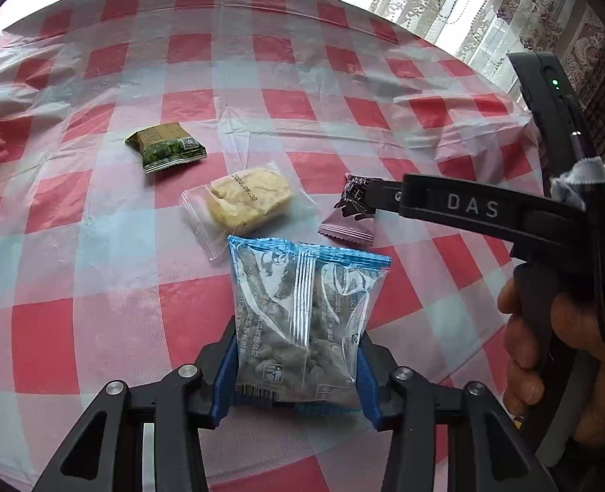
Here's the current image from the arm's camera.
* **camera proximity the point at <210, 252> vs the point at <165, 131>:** the point at <210, 252>
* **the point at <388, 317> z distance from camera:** 160 millimetres
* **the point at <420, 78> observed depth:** 332 millimetres
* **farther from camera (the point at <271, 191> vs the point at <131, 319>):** the point at <271, 191>
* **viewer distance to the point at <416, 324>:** 163 millimetres
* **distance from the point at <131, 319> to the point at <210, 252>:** 62 millimetres
